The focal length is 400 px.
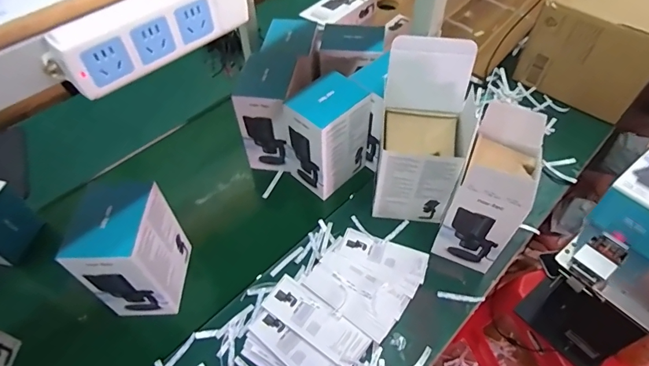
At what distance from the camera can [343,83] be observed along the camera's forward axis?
842mm

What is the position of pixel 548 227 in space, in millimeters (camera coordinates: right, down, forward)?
(712, 143, 1280)

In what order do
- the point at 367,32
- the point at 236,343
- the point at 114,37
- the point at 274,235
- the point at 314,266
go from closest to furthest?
1. the point at 114,37
2. the point at 236,343
3. the point at 314,266
4. the point at 367,32
5. the point at 274,235

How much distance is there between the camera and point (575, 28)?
1.02 metres

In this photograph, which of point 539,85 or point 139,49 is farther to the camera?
point 539,85

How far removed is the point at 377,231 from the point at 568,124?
630mm

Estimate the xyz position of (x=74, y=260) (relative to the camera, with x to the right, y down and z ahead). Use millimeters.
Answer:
(-378, 117, 606)

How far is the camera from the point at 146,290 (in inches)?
27.05

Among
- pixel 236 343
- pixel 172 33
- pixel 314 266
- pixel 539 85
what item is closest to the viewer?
pixel 172 33

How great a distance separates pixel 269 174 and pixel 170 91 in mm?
515

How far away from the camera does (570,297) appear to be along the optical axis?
0.95m

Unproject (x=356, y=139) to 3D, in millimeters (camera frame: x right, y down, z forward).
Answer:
(70, -97, 895)

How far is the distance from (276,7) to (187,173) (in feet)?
2.79

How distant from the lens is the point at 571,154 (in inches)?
40.62

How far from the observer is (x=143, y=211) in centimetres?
65.9

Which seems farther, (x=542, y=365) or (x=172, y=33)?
(x=542, y=365)

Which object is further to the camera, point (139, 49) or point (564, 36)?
point (564, 36)

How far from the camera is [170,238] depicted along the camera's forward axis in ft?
2.50

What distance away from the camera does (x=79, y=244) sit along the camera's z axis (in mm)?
624

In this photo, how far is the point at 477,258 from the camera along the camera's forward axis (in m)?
0.80

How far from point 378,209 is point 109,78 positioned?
2.123 ft

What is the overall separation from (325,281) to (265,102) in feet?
1.28

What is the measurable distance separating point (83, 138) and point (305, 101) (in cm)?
77.7
